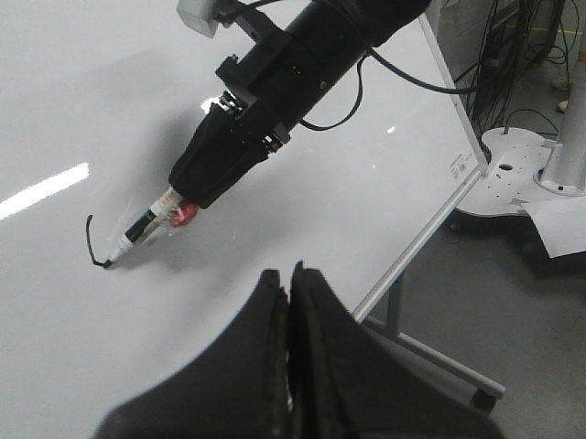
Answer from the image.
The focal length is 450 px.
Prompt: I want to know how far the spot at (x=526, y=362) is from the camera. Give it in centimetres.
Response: 134.4

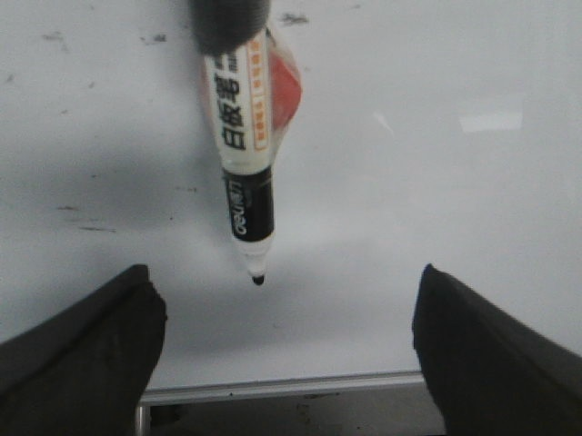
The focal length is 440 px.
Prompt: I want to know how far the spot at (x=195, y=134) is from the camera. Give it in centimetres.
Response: 15.4

